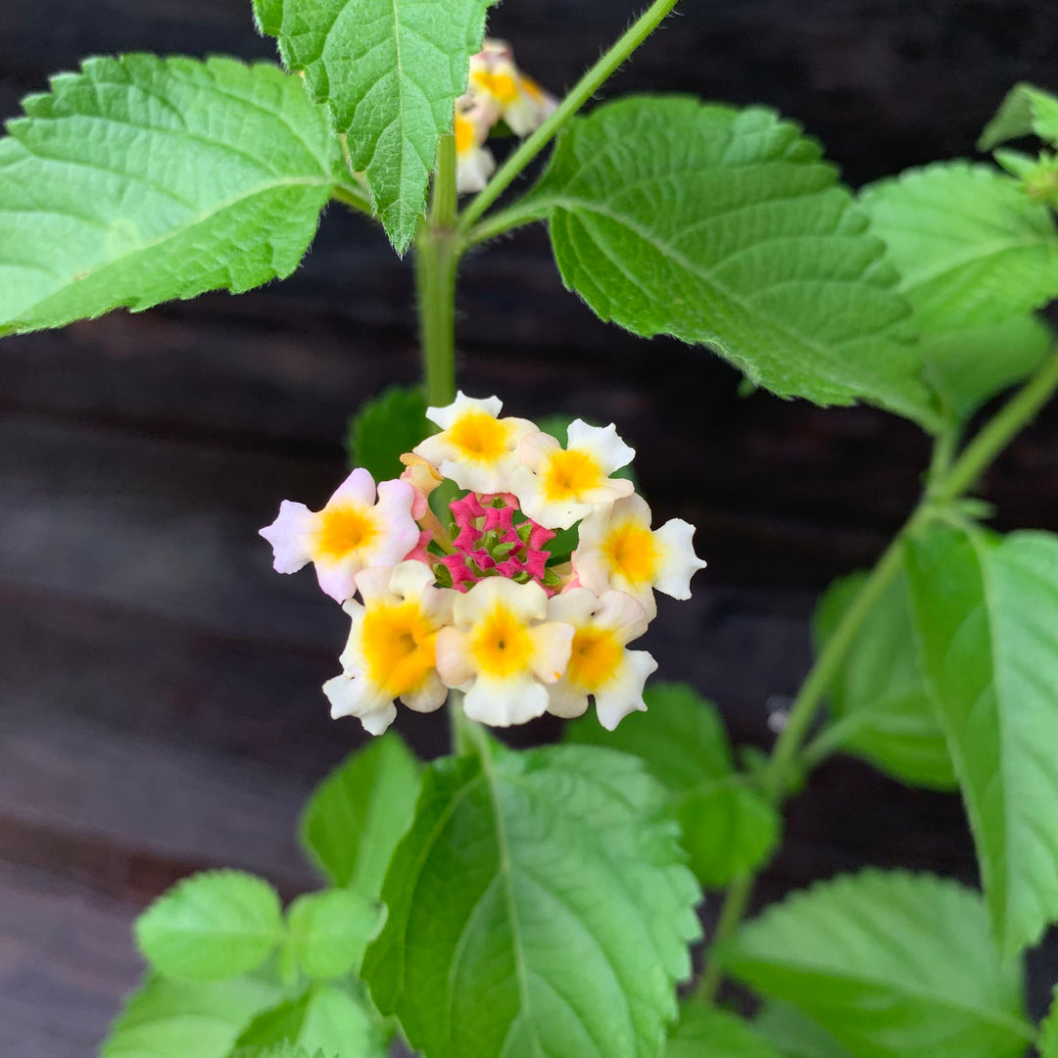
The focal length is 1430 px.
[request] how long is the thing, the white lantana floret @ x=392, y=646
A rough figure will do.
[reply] approx. 1 cm
